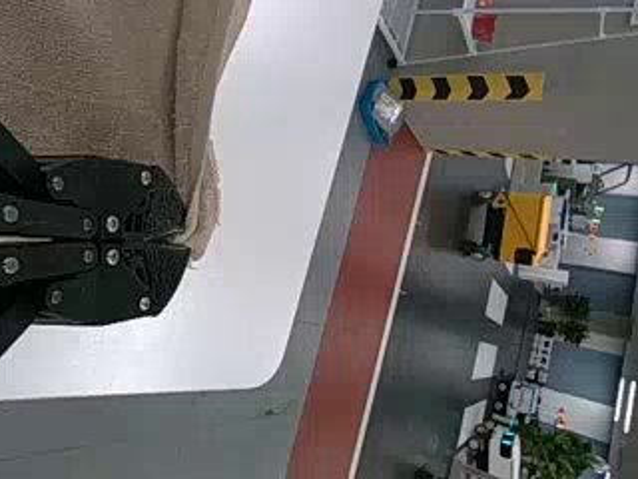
Query: Estimate the distance from the camera to the spot at pixel 357,312.
Result: 2.57 metres.
Query: Estimate depth: the spot at pixel 42,406.
Result: 1.11 metres.
Query: Find the distance between the spot at pixel 196,434 and the camera.
Result: 1.60 metres.
Query: Estimate the distance that separates the spot at pixel 42,406 and the spot at pixel 290,372.
Result: 1.11 metres.
Query: At what distance from the camera does the spot at pixel 451,232 appear?
Result: 4.02 metres.
Query: The spot at pixel 212,384 and the spot at pixel 609,90: how much farther off is the second one?
Result: 1.42 metres.
